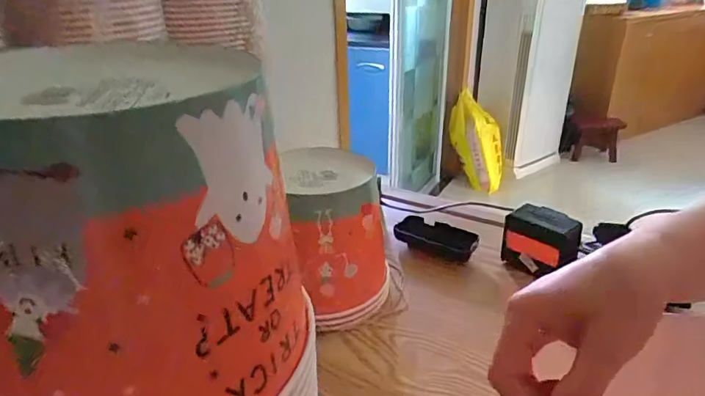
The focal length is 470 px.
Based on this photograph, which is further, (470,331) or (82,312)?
(470,331)

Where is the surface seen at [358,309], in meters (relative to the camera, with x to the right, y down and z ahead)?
(0.006, 0.118, 0.497)

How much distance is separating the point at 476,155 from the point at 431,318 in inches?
83.38

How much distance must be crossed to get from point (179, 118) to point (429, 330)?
0.412 metres

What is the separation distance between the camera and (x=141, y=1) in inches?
20.64

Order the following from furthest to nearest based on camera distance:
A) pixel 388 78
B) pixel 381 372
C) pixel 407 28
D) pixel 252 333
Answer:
pixel 388 78
pixel 407 28
pixel 381 372
pixel 252 333

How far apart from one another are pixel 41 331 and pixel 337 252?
1.092 feet

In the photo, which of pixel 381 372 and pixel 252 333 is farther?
pixel 381 372

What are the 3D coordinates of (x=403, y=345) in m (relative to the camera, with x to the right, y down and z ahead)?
(0.051, 0.149, 0.474)

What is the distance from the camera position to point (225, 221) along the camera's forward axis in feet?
0.531

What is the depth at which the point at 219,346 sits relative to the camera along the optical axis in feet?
0.565

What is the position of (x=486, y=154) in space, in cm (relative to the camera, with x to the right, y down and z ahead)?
(71.5, -23.3, 251.2)

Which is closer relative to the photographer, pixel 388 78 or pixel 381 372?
pixel 381 372

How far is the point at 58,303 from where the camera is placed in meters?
0.140

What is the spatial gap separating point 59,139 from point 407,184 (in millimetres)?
2512

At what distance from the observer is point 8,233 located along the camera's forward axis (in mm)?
130

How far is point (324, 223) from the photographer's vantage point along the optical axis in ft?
1.472

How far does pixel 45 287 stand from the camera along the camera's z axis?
0.137 m

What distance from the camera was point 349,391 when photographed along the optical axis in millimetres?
420

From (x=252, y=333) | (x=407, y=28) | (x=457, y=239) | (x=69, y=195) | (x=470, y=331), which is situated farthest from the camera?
(x=407, y=28)

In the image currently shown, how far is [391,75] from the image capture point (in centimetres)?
239.9

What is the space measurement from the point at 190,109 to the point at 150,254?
46 mm

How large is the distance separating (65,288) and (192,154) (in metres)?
0.054
